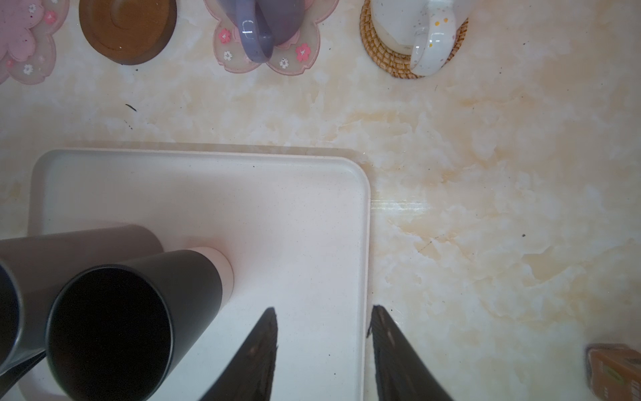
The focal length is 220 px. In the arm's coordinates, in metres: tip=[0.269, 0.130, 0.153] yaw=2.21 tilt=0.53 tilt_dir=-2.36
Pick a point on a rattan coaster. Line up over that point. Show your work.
Rattan coaster: pixel (390, 60)
Spot straight below the gripper: (333, 254)
Offset right in the image: about 0.058 m
Offset up in the image: about 0.186 m
Image right, in the arm's axes = (cos(yaw), sin(yaw)) = (cos(2.21), sin(2.21)) = (-0.597, 0.803)
Image up, in the arm's axes = (-sin(yaw), cos(yaw)) = (-0.803, -0.597)
Move = offset right * image right + offset up * image up = 0.058 * (-0.597, 0.803) + 0.186 * (-0.803, -0.597) = (-0.184, -0.064) m
Target = tip + move = (0.269, 0.130) + (-0.184, -0.064) = (0.085, 0.066) m
Distance to move = sqrt((-0.184)^2 + (-0.064)^2) = 0.195 m
Lined up before the move (within 0.02 m)? 0.195 >= 0.02, so no
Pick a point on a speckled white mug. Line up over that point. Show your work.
Speckled white mug: pixel (415, 25)
Spot straight below the gripper: (333, 254)
Offset right in the image: about 0.065 m
Offset up in the image: about 0.178 m
Image right, in the arm's axes = (cos(yaw), sin(yaw)) = (cos(2.21), sin(2.21)) = (-0.597, 0.803)
Image up, in the arm's axes = (-sin(yaw), cos(yaw)) = (-0.803, -0.597)
Move = offset right * image right + offset up * image up = 0.065 * (-0.597, 0.803) + 0.178 * (-0.803, -0.597) = (-0.182, -0.054) m
Target = tip + move = (0.269, 0.130) + (-0.182, -0.054) = (0.087, 0.076) m
Distance to move = sqrt((-0.182)^2 + (-0.054)^2) = 0.190 m
Lined up before the move (within 0.02 m)? 0.190 >= 0.02, so no
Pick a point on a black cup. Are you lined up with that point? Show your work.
Black cup: pixel (103, 331)
Spot straight below the gripper: (333, 254)
Offset right in the image: about -0.172 m
Offset up in the image: about -0.043 m
Image right, in the arm's axes = (cos(yaw), sin(yaw)) = (cos(2.21), sin(2.21)) = (-0.597, 0.803)
Image up, in the arm's axes = (-sin(yaw), cos(yaw)) = (-0.803, -0.597)
Move = offset right * image right + offset up * image up = -0.172 * (-0.597, 0.803) + (-0.043) * (-0.803, -0.597) = (0.137, -0.112) m
Target = tip + move = (0.269, 0.130) + (0.137, -0.112) = (0.406, 0.018) m
Distance to move = sqrt(0.137^2 + (-0.112)^2) = 0.177 m
Lined up (within 0.02 m)? 0.177 >= 0.02, so no
